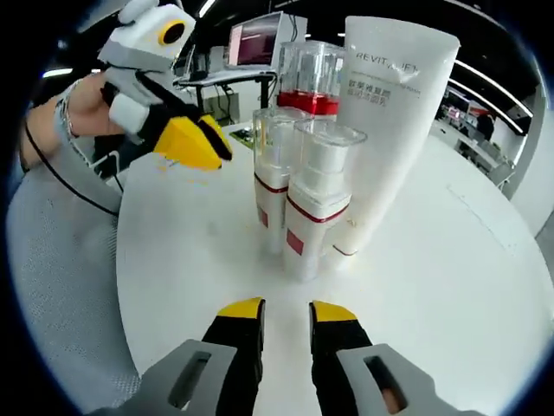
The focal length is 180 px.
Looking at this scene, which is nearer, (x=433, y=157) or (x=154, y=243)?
(x=154, y=243)

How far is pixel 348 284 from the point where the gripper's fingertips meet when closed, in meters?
0.047

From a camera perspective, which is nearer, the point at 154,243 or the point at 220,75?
the point at 154,243

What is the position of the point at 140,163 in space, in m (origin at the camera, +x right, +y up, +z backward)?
(-0.314, 0.113, -0.282)

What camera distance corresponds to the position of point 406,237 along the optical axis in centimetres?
19.0

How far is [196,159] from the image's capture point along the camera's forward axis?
104 mm

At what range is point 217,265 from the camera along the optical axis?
153 mm

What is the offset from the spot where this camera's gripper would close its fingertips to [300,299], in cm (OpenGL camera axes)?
(-0.2, -1.2, -1.0)

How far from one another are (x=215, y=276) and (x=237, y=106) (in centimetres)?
189.9

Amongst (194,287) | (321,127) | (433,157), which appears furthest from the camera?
(433,157)

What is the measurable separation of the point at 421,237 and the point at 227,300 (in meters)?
0.233

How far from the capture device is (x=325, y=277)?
15.3cm

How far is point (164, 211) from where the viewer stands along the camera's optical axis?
194 mm

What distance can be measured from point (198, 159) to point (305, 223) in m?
0.079

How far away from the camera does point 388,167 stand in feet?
0.253

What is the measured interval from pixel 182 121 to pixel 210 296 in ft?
0.441

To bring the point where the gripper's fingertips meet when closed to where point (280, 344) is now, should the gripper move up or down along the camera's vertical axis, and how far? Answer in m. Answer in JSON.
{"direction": "down", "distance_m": 0.039}

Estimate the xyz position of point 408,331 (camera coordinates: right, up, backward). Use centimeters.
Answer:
(10.7, -10.3, -11.4)

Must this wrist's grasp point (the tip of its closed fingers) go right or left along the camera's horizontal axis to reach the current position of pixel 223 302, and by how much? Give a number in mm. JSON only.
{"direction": "left", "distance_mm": 64}

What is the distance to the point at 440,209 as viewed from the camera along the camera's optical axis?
236mm

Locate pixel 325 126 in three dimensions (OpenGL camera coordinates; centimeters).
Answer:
(1.6, 4.0, -7.3)

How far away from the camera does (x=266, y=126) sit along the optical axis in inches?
3.20

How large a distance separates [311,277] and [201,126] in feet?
0.515

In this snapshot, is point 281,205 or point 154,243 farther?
point 154,243

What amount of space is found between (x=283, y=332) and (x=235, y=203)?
0.487 ft

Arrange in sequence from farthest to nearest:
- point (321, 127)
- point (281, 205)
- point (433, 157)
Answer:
point (433, 157) > point (281, 205) > point (321, 127)

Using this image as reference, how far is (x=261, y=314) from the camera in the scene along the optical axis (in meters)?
0.088
